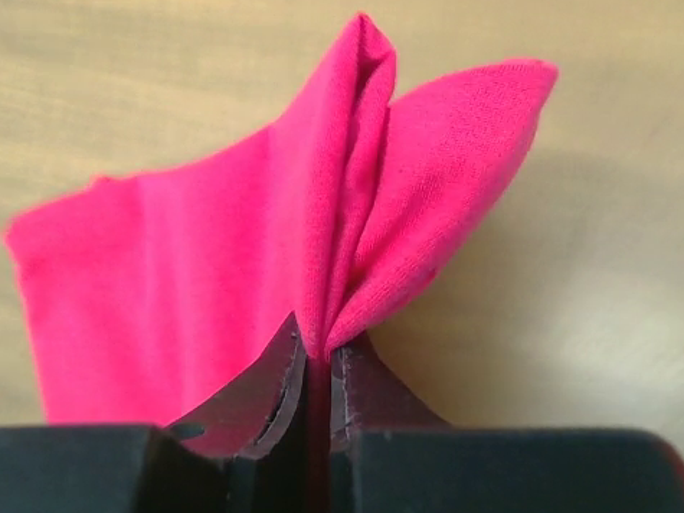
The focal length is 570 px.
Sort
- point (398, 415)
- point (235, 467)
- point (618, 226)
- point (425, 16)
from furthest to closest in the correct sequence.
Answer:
1. point (425, 16)
2. point (618, 226)
3. point (398, 415)
4. point (235, 467)

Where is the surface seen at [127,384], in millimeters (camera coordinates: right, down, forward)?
(-88, 52, 235)

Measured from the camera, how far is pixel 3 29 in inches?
11.82

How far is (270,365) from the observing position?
105 millimetres

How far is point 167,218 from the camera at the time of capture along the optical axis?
23.7cm

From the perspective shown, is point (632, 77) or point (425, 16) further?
point (425, 16)

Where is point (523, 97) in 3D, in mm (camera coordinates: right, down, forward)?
(39, -34, 121)

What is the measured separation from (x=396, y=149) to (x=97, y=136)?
202 mm

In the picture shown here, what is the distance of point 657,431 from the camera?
0.635 ft

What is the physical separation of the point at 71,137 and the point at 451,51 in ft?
0.611

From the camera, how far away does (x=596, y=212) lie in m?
0.207

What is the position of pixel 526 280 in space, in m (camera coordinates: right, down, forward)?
(0.069, 0.009, 0.211)

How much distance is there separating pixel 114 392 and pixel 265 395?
170 mm

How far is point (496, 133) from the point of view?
4.72 inches

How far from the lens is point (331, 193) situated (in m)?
0.117

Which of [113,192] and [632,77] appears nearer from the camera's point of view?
[632,77]

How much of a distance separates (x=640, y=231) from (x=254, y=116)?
0.163 metres

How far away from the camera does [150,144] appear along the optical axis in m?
0.265

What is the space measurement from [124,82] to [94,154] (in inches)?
1.49

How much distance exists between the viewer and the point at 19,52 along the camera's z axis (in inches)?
11.61

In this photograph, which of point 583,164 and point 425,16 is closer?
point 583,164

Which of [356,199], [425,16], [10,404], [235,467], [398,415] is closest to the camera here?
[235,467]

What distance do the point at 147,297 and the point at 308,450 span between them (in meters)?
0.213
